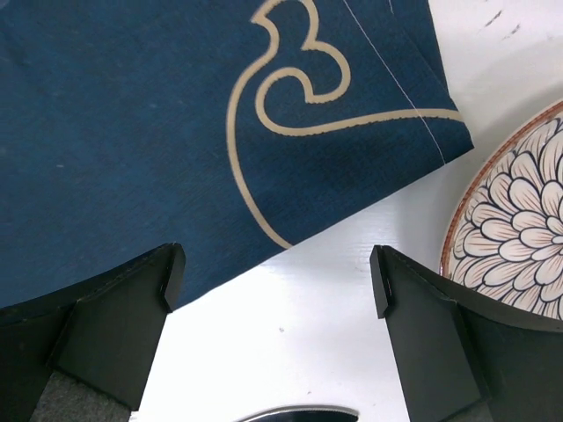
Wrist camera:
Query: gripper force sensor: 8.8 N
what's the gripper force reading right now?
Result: the gripper force sensor reads 8.8 N.
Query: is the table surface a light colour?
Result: yes, the surface is white or very pale.
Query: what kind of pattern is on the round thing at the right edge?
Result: it has layered petal shapes with dark outlines, like a big flower.
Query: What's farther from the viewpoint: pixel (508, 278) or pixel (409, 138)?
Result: Probably pixel (508, 278).
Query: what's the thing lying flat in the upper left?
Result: a dark blue cloth
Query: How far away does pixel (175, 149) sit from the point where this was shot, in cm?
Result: Pixel (175, 149) sits about 21.2 centimetres away.
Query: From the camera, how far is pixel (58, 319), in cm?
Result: About 7.5 centimetres from the camera.
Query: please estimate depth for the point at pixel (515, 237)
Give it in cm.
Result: Somewhere near 23.5 centimetres.
